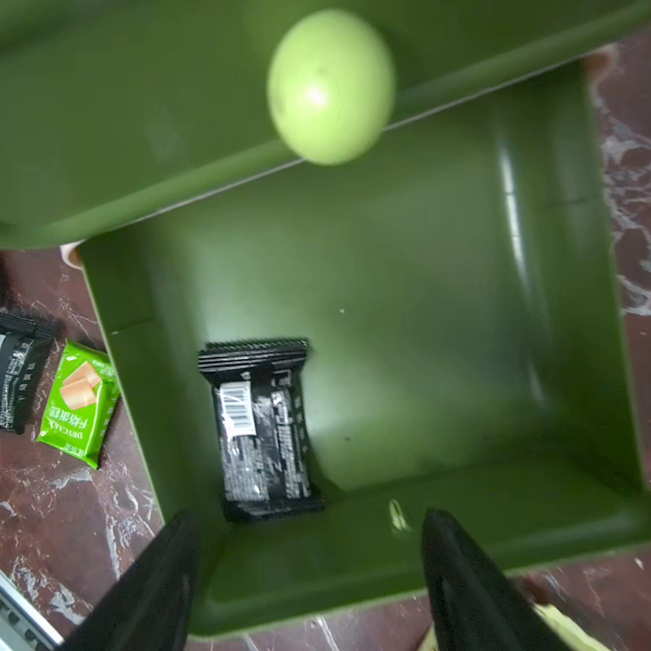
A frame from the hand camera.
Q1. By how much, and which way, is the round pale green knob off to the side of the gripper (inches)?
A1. Right 0.1 inches.

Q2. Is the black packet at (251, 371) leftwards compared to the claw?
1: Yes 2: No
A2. 1

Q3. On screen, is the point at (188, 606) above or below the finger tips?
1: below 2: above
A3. 1

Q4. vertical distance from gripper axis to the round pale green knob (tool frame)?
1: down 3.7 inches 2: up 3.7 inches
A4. 2

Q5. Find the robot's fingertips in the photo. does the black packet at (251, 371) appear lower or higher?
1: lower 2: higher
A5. 2

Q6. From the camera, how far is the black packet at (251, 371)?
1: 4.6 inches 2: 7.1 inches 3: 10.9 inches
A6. 2

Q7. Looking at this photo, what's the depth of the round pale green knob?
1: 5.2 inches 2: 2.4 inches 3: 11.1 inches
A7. 2

